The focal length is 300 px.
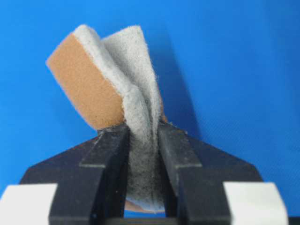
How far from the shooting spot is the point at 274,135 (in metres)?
0.189

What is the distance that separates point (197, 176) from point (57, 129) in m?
0.121

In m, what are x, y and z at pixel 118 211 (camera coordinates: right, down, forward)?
(-0.012, 0.037, 0.119)

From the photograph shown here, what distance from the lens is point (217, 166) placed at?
8.4cm

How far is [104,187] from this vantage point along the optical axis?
8.2cm

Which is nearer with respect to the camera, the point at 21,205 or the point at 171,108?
the point at 21,205

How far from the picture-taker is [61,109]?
182 mm

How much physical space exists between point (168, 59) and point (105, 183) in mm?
129

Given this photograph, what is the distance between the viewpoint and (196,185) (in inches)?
2.93

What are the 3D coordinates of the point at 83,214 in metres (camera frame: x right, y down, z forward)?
(-0.014, 0.020, 0.064)

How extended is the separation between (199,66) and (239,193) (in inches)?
5.38

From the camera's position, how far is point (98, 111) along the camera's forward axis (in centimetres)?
15.7

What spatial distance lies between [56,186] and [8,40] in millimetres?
151

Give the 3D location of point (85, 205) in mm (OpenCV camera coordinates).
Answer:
(-14, 19, 67)

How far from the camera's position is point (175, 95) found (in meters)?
0.191

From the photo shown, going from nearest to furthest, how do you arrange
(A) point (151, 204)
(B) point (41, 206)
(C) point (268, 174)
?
(B) point (41, 206), (A) point (151, 204), (C) point (268, 174)

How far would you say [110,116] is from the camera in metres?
0.155

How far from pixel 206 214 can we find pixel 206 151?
34 mm

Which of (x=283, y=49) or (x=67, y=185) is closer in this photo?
(x=67, y=185)

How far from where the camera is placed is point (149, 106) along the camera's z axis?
0.157 meters

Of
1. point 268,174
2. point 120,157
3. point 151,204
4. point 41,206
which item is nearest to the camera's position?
point 41,206

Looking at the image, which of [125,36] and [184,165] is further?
[125,36]

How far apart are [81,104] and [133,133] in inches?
1.35
